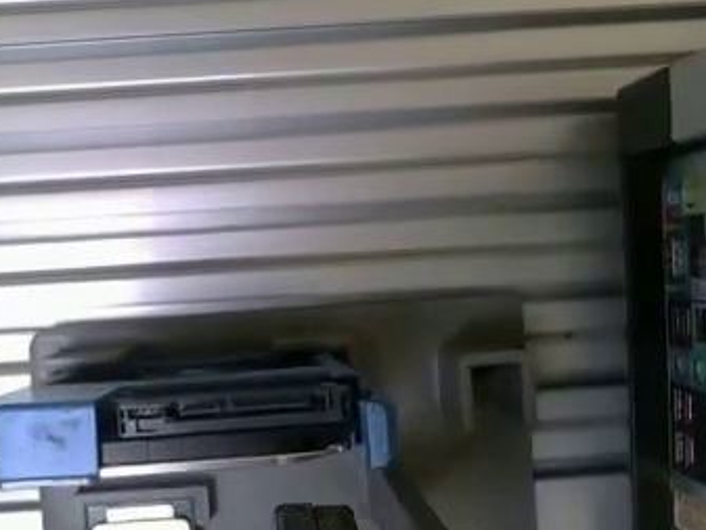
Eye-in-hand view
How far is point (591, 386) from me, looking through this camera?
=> About 38.1 cm.
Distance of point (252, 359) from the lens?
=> Close to 32.9 cm.
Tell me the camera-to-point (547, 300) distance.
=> Estimated at 37.9 cm.
